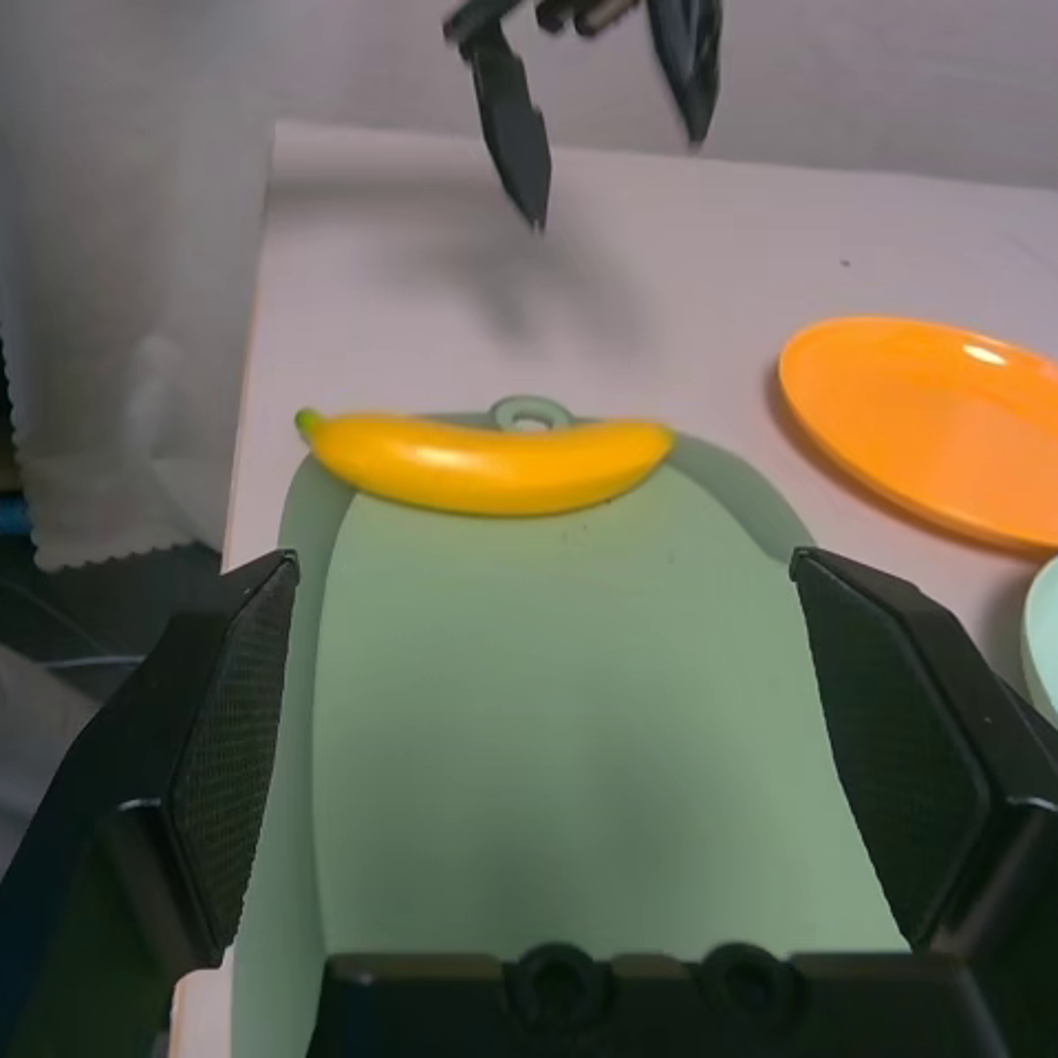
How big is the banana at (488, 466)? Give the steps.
True size ≈ 13.3 cm
Endpoints: (321, 461), (649, 471)
Size in pixels = √((649 - 321)² + (471 - 461)²) = 328 px
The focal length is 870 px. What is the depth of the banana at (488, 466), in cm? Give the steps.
Depth = focal length · true size / size in pixels = 870 · 13.3 / 328 = 35.3 cm
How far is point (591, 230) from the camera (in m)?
0.559
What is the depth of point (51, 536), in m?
1.099
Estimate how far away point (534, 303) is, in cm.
48.2
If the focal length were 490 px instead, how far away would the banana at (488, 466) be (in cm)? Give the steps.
Depth = focal length · true size / size in pixels = 490 · 13.3 / 328 = 19.9 cm
